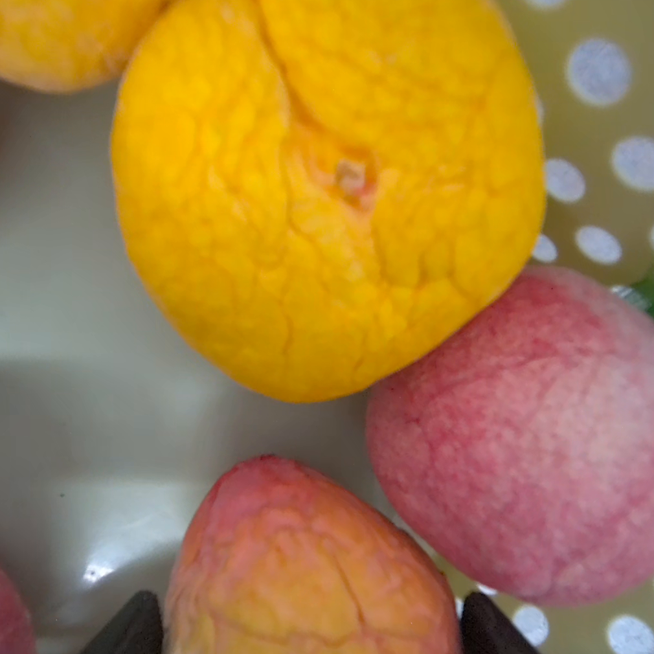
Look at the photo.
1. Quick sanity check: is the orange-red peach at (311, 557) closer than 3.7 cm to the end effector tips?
Yes
